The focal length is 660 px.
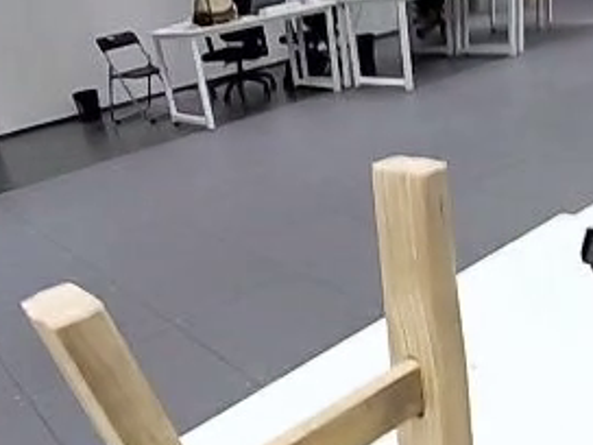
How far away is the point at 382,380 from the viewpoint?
0.982ft

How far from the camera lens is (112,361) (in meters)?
0.207

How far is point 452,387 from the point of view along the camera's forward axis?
0.302 metres

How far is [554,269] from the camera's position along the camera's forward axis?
0.680 meters
